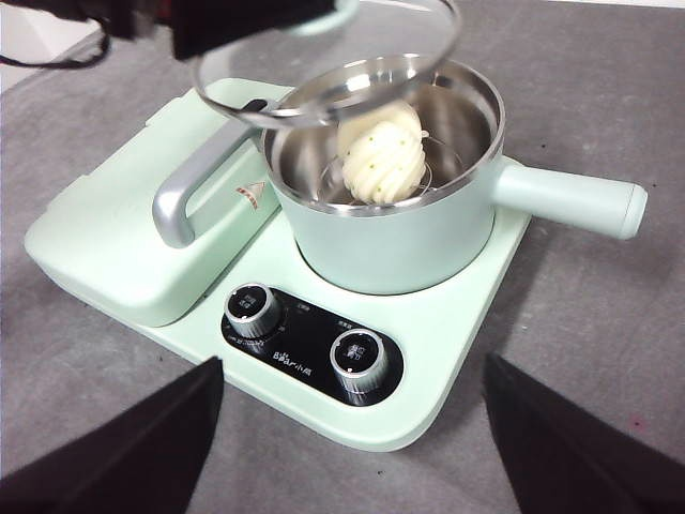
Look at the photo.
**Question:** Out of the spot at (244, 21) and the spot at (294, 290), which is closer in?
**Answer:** the spot at (244, 21)

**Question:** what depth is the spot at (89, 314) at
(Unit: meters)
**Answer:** 0.444 m

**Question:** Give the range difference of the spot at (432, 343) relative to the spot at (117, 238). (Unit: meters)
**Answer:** -0.063 m

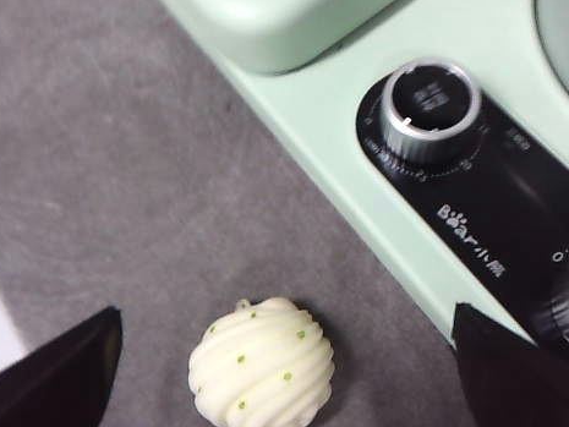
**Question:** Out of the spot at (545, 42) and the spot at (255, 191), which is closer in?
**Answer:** the spot at (545, 42)

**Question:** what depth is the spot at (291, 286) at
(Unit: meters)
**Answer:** 0.252 m

